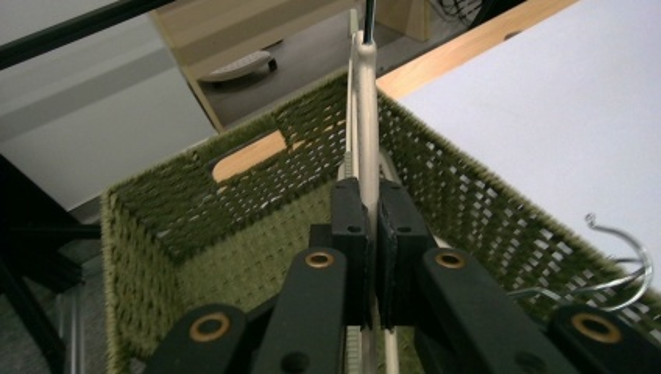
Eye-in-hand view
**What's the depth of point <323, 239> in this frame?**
The depth is 0.089 m.

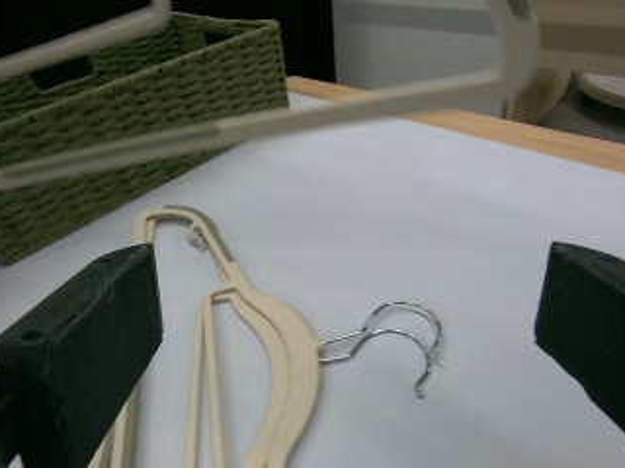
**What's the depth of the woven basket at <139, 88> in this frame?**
The depth is 0.416 m.

